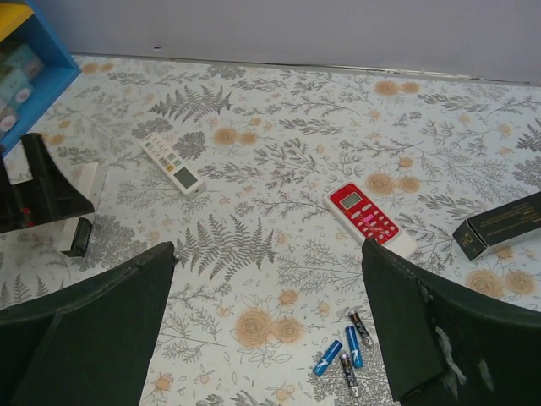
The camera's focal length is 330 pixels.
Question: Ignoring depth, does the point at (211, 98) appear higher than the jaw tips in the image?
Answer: Yes

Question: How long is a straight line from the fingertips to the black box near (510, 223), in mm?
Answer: Approx. 357 millimetres

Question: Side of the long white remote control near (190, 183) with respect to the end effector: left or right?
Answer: Left

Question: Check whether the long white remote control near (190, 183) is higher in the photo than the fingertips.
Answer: Yes

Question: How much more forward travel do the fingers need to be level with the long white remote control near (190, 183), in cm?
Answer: Approx. 26.1 centimetres

